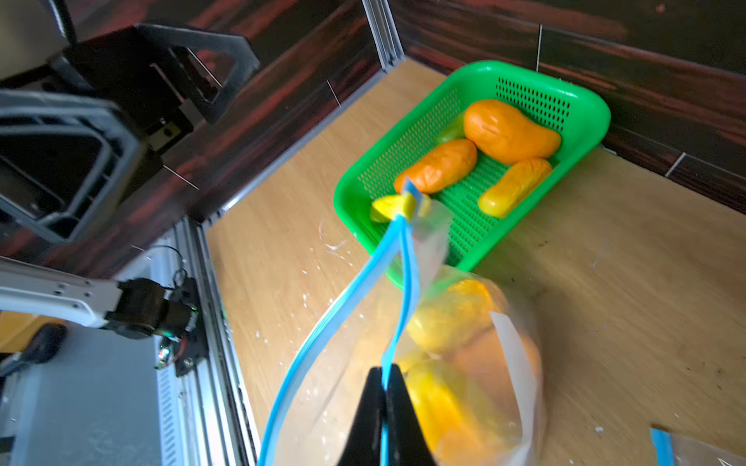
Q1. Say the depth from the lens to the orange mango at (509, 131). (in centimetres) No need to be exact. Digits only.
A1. 41

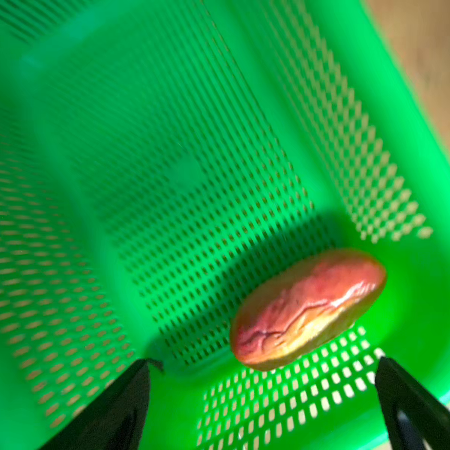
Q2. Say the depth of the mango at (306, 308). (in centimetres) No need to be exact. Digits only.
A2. 17

